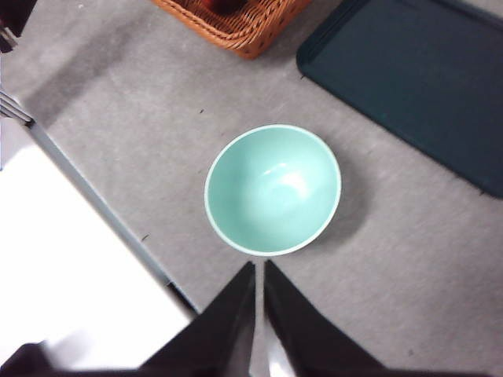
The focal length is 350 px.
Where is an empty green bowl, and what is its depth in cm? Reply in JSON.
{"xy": [273, 189], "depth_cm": 35.9}
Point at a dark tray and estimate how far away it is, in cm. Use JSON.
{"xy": [416, 78], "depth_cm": 36.4}
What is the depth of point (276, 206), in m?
0.354
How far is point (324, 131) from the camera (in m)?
0.374
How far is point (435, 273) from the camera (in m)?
0.303
